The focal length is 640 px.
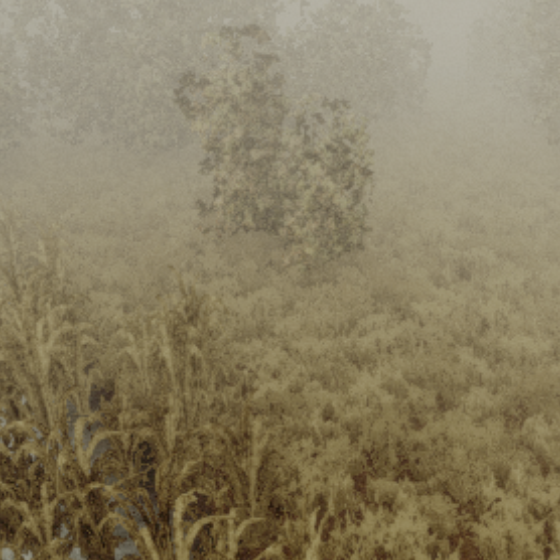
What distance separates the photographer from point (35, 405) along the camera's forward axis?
8467mm

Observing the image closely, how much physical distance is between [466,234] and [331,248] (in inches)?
119

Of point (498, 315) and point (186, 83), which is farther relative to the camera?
point (186, 83)

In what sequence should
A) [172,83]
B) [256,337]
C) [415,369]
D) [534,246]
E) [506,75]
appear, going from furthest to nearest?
[506,75]
[172,83]
[534,246]
[256,337]
[415,369]

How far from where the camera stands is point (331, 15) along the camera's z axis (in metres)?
20.6

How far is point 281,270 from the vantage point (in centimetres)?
1231

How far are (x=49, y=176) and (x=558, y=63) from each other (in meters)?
14.8

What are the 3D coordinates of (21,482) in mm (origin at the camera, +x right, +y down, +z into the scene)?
(-2265, 1694, 6356)

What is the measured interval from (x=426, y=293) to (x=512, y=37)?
53.7 feet

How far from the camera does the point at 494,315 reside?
9636 millimetres

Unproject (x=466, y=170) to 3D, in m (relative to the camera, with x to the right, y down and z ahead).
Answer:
(5.13, -3.06, 17.20)

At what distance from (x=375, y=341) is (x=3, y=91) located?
15.6 m

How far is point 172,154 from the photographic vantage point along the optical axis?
2123cm

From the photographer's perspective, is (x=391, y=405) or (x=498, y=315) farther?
(x=498, y=315)

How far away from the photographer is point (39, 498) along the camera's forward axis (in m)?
6.62

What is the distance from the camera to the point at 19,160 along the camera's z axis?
21768 millimetres

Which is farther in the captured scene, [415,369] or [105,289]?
[105,289]

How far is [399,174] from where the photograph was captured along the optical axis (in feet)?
55.9

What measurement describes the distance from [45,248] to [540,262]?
8452 millimetres

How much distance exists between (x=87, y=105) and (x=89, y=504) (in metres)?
17.6

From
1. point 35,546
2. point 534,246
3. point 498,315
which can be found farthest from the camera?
point 534,246

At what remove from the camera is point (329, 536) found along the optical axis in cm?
692

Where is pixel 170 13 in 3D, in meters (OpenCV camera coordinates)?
(-3.29, -7.96, 18.22)
